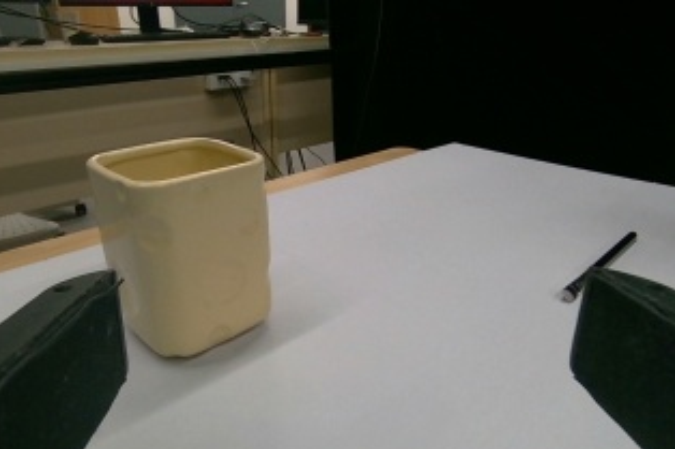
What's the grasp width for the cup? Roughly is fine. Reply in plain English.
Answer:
9 centimetres wide.
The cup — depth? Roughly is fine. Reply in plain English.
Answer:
Roughly 23 centimetres.
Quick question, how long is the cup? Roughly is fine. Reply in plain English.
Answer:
close to 13 centimetres
